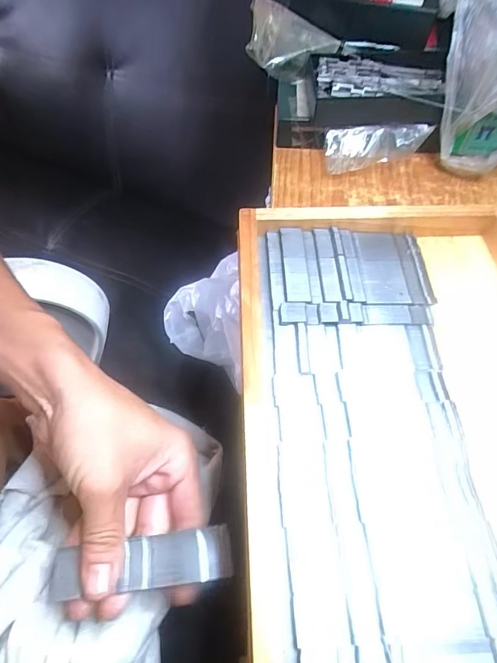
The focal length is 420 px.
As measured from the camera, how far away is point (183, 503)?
26.4 centimetres

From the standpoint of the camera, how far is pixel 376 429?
23.2 cm

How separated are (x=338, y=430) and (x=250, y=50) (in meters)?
0.313

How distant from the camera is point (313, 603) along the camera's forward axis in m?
0.188

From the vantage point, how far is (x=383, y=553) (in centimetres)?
19.9

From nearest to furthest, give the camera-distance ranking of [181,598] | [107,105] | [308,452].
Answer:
[308,452]
[181,598]
[107,105]

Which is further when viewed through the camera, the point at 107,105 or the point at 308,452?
the point at 107,105

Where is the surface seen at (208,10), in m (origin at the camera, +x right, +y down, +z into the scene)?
(-0.066, -0.530, 0.683)

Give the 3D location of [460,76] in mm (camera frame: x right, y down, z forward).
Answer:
(163, -196, 319)

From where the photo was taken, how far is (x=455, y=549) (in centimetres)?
20.4

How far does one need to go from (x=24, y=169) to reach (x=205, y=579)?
1.138 m

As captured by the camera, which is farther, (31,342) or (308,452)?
(31,342)

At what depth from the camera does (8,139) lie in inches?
40.75

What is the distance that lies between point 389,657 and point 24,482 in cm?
25.9

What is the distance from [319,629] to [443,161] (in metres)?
0.359

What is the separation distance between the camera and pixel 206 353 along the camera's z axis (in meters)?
0.677

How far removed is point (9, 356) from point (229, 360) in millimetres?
413

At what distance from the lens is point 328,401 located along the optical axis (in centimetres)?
24.0

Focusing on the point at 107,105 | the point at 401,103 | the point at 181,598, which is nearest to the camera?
the point at 181,598

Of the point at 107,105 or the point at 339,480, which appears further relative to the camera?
the point at 107,105

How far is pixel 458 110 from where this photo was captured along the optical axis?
325 mm

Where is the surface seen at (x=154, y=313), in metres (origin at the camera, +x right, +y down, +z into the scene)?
(-0.171, -0.033, 0.752)

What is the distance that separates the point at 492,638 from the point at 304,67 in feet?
1.344
